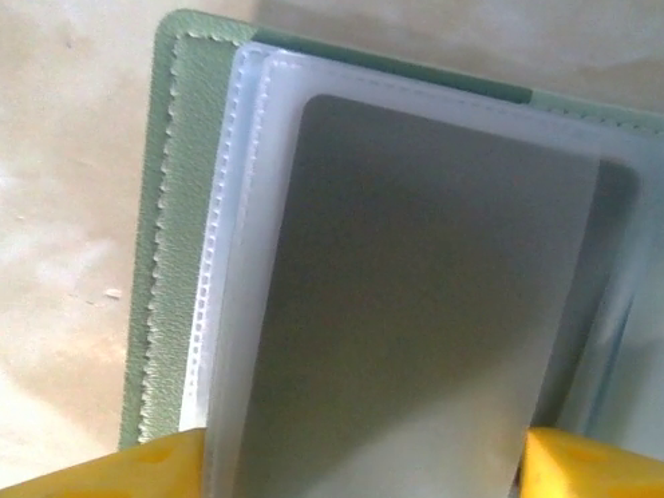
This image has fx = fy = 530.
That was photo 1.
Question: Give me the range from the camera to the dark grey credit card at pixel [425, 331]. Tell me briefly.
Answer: It's 9.5 centimeters away.

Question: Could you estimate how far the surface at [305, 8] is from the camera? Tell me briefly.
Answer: Maybe 8.6 centimeters.

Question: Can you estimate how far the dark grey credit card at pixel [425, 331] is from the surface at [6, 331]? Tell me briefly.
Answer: Around 7.8 centimeters, point to point.

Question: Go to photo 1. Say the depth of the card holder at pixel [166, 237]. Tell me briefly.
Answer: Approximately 9.5 centimeters.

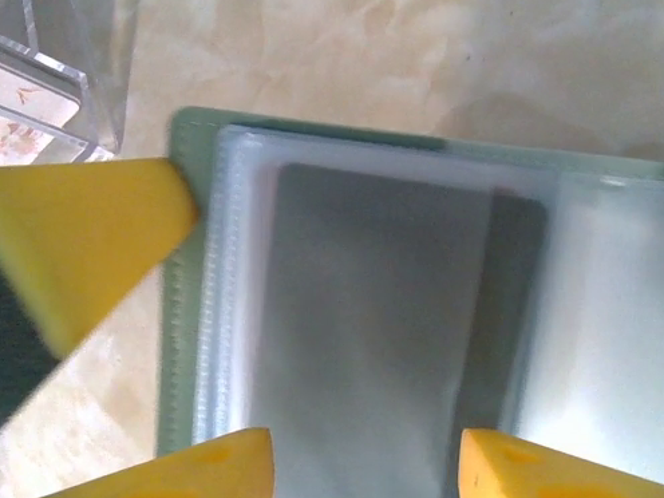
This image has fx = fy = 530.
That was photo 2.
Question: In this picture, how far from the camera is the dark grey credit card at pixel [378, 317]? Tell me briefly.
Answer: 10.0 centimeters.

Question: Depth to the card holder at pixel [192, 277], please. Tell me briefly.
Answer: That's 11.4 centimeters.

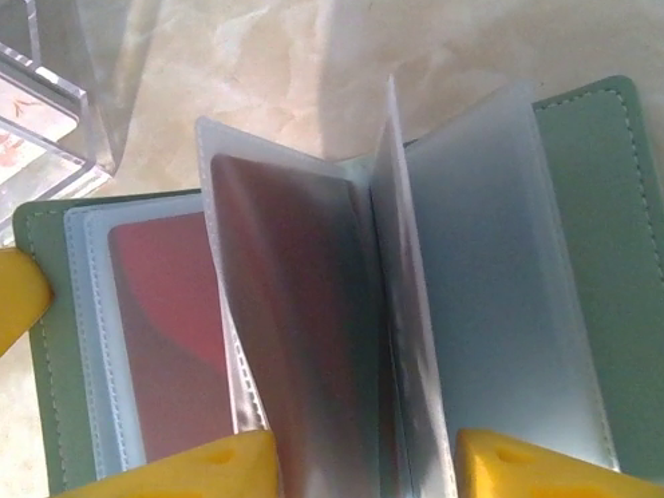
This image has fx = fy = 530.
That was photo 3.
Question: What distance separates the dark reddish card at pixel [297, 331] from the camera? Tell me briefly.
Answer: Its depth is about 10.3 centimeters.

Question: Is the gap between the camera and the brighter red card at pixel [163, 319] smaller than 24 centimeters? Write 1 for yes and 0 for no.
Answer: 1

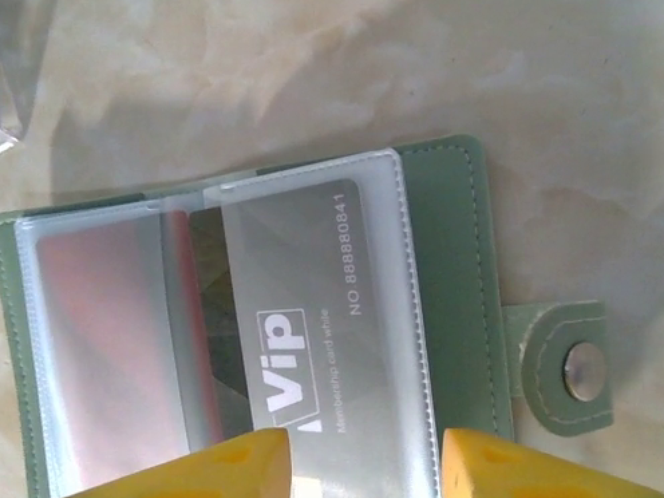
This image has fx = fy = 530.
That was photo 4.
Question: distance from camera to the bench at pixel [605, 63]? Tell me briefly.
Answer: Depth: 11.1 centimeters.

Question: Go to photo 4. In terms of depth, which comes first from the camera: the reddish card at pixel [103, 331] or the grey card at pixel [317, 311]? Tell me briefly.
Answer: The grey card, I think.

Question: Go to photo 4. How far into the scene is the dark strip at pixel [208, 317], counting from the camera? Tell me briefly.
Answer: Somewhere near 14.0 centimeters.

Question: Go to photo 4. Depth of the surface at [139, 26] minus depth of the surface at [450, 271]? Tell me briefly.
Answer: 4.3 centimeters more distance.

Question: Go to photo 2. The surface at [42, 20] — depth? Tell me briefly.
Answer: I'd say 21.9 centimeters.

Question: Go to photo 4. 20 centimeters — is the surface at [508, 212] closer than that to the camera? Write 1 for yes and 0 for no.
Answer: 1

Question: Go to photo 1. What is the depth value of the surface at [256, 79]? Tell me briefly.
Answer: Approximately 8.9 centimeters.

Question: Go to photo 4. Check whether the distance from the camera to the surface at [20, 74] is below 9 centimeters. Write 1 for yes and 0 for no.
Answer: 0

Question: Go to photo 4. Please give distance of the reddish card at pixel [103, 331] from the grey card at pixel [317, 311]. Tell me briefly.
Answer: Roughly 7.3 centimeters in a straight line.

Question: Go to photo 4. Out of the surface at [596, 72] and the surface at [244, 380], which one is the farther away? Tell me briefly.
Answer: It would be the surface at [244, 380].

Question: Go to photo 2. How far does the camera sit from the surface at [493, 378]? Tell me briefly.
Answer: 9.8 centimeters or so.

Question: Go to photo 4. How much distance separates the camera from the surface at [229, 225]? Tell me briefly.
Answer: Somewhere near 13.3 centimeters.

